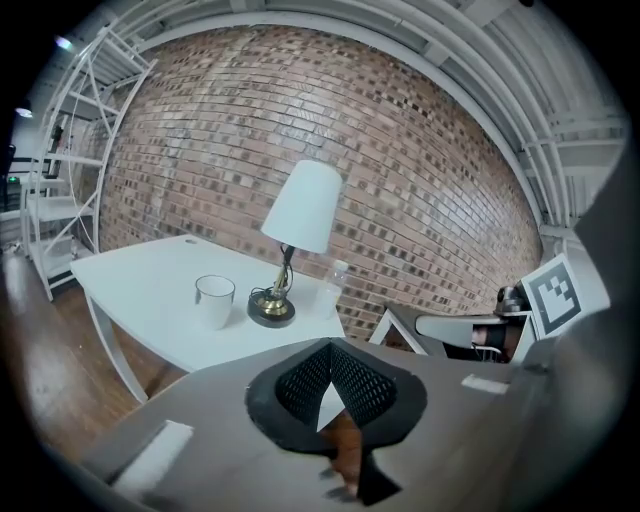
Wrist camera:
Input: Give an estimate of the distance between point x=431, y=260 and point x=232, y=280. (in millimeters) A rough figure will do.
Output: 1062 millimetres
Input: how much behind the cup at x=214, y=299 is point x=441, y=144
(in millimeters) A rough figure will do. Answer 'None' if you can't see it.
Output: 448 millimetres
